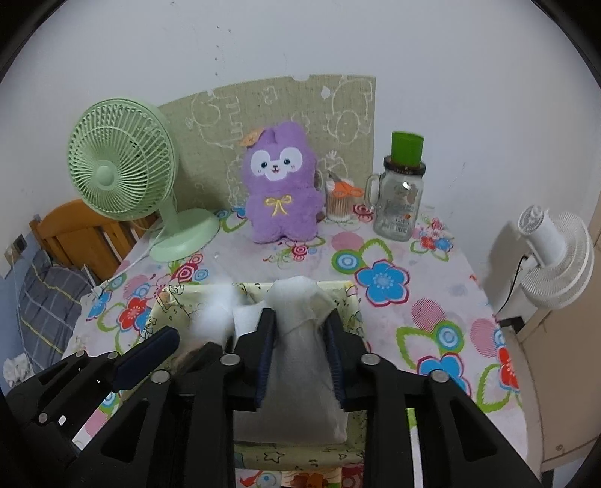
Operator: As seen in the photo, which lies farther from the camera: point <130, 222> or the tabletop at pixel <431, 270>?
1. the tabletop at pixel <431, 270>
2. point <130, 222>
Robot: 2
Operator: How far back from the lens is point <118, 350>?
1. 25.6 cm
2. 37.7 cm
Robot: 1
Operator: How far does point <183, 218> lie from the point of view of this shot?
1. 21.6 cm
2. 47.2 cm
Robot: 2
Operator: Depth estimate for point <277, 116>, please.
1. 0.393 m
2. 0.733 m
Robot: 1
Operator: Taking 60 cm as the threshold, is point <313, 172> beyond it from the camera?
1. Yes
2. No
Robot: 2
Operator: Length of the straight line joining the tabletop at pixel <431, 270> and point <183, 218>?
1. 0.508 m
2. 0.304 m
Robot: 1
